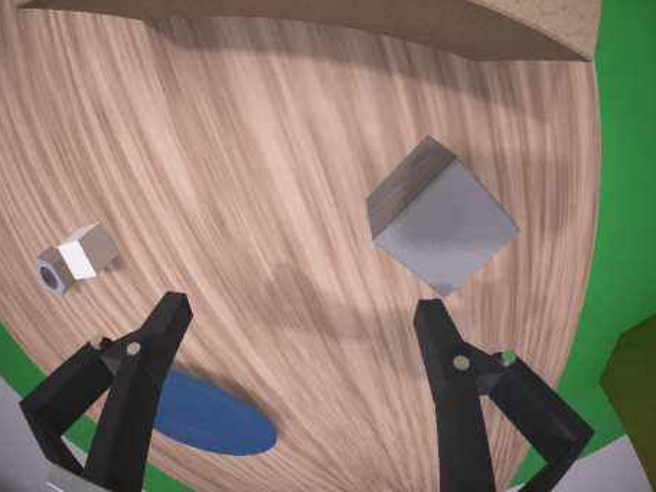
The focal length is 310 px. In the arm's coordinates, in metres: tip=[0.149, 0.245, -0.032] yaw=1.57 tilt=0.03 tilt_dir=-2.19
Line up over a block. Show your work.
Block: at (437, 218)
Where the gripper would land: (313, 225)
Gap right in the picture ≈ 0.047 m
Gap up in the picture ≈ 0.027 m
Picture right, in the arm's axes = (cos(yaw), sin(yaw)) = (cos(1.57), sin(1.57)) = (0.001, 1.000)
Picture up, in the arm's axes = (-sin(yaw), cos(yaw)) = (-1.000, 0.001)
Move = gap right · picture right + gap up · picture up = 0.047 · (0.001, 1.000) + 0.027 · (-1.000, 0.001) = (-0.027, 0.047) m
Target = tip + move = (0.149, 0.245) + (-0.027, 0.047) = (0.122, 0.292) m
Length of the move = √((-0.027)² + 0.047²) = 0.054 m
Lined up before the move (within 0.02 m)? 0.054 ≥ 0.02, so no
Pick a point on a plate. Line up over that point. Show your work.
Plate: at (211, 419)
Where the gripper would land: (313, 225)
Gap right in the picture ≈ -0.108 m
Gap up in the picture ≈ -0.216 m
Picture right, in the arm's axes = (cos(yaw), sin(yaw)) = (cos(1.57), sin(1.57)) = (0.001, 1.000)
Picture up, in the arm's axes = (-sin(yaw), cos(yaw)) = (-1.000, 0.001)
Move = gap right · picture right + gap up · picture up = -0.108 · (0.001, 1.000) + (-0.216) · (-1.000, 0.001) = (0.216, -0.108) m
Target = tip + move = (0.149, 0.245) + (0.216, -0.108) = (0.365, 0.137) m
Length of the move = √(0.216² + (-0.108)²) = 0.241 m
Lined up before the move (within 0.02 m)? 0.241 ≥ 0.02, so no
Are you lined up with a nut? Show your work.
Nut: at (58, 270)
Where the gripper would land: (313, 225)
Gap right in the picture ≈ -0.190 m
Gap up in the picture ≈ -0.034 m
Picture right, in the arm's axes = (cos(yaw), sin(yaw)) = (cos(1.57), sin(1.57)) = (0.001, 1.000)
Picture up, in the arm's axes = (-sin(yaw), cos(yaw)) = (-1.000, 0.001)
Move = gap right · picture right + gap up · picture up = -0.190 · (0.001, 1.000) + (-0.034) · (-1.000, 0.001) = (0.034, -0.190) m
Target = tip + move = (0.149, 0.245) + (0.034, -0.190) = (0.183, 0.055) m
Length of the move = √(0.034² + (-0.190)²) = 0.193 m
Lined up (within 0.02 m)? 0.193 ≥ 0.02, so no
